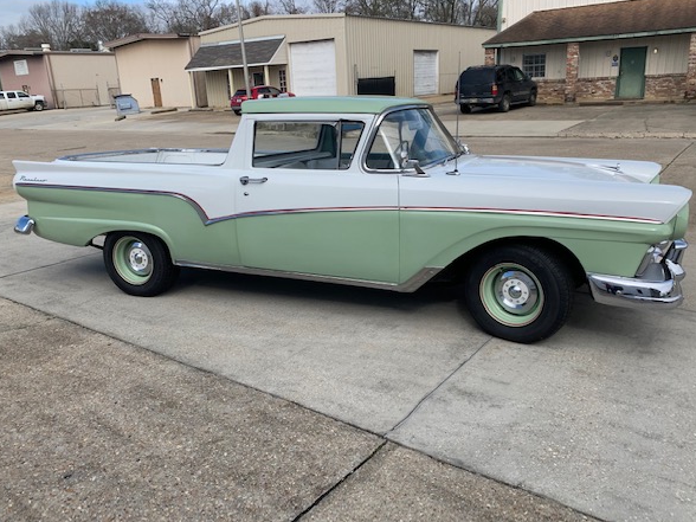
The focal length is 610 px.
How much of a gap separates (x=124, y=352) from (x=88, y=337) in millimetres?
484

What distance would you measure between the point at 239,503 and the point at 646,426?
84.7 inches

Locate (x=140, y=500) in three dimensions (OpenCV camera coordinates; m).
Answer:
(-0.96, 1.10, 2.82)

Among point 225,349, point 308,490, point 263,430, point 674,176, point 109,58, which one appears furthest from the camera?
point 109,58

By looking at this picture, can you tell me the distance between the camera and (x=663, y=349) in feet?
13.6

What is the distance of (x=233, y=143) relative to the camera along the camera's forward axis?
16.4ft

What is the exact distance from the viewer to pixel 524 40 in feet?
90.7

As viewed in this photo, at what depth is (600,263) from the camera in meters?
3.88

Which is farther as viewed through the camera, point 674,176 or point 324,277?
point 674,176

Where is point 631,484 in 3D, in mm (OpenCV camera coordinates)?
(1307, 1031, 2808)

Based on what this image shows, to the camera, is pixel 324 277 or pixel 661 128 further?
pixel 661 128

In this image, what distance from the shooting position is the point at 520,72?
27.3 metres

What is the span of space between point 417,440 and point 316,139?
2.62 metres

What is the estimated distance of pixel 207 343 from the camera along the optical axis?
14.9 feet

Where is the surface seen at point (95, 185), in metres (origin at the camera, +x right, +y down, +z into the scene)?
(-2.27, -0.68, 5.51)

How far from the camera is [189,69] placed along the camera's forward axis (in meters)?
38.7

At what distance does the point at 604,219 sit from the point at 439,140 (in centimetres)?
172

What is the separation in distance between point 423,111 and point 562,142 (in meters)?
12.5

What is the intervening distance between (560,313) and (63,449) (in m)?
3.11

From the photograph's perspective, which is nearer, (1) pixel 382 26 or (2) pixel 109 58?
(1) pixel 382 26

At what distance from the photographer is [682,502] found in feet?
8.79

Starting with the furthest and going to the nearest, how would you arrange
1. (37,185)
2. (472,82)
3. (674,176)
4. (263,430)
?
(472,82) > (674,176) > (37,185) > (263,430)

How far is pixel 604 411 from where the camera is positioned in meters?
3.42
